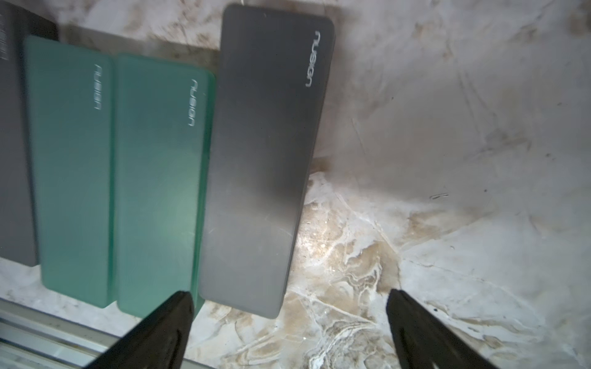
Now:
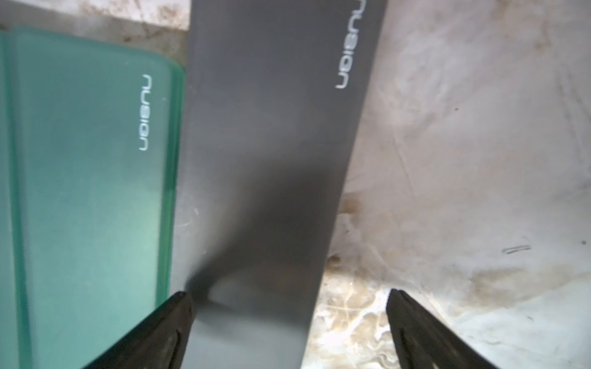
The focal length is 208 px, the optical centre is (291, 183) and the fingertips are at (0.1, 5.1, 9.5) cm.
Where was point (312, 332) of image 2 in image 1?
[298, 259]
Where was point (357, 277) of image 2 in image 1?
[330, 217]
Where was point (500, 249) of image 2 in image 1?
[428, 196]
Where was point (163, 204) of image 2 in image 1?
[202, 162]
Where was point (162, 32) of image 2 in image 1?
[199, 51]
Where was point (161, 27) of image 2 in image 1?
[198, 47]
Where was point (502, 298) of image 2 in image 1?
[432, 232]
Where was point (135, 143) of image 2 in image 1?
[186, 122]
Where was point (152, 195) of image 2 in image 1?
[195, 156]
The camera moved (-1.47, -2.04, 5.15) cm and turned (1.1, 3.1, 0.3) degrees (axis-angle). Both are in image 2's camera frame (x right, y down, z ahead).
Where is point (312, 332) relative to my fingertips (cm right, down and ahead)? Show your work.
Same point in image 1: (298, 259)
Lens distortion: small
With the camera's turn undone = (298, 259) rotated by (-1.1, -3.1, -0.3) degrees = (287, 264)
Shift in y = 264 - 332 = -68 px
Pixels from centre = 264 - 183 = 81 px
Depth = (focal length · move down - pixels from centre · move ahead) / shift = (208 · (-2.04) - 81 · 5.15) / (-68) = (-424.32 - 417.15) / (-68) = -841.47 / (-68) = 12.4 cm
Right of the camera ≈ 1.3 cm
Down from the camera ≈ 8.3 cm
From the fingertips = (right, down, depth) - fingertips = (1.3, 8.3, 12.4) - (0.1, 5.1, 9.5) = (1.2, 3.2, 2.9) cm
Between the fingers? no
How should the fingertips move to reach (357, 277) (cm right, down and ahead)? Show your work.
Same point in image 1: (330, 217)
Lens distortion: small
With the camera's turn undone = (330, 217) rotated by (-1.1, -3.1, -0.3) degrees = (319, 221)
Shift in y = 221 - 277 = -56 px
Pixels from centre = 221 - 183 = 38 px
Depth = (focal length · move down - pixels from centre · move ahead) / shift = (208 · (-2.04) - 38 · 5.15) / (-56) = (-424.32 - 195.7) / (-56) = -620.02 / (-56) = 11.1 cm
Right of the camera ≈ 3.6 cm
Down from the camera ≈ 4.7 cm
From the fingertips = (right, down, depth) - fingertips = (3.6, 4.7, 11.1) - (0.1, 5.1, 9.5) = (3.5, -0.4, 1.6) cm
Between the fingers? no
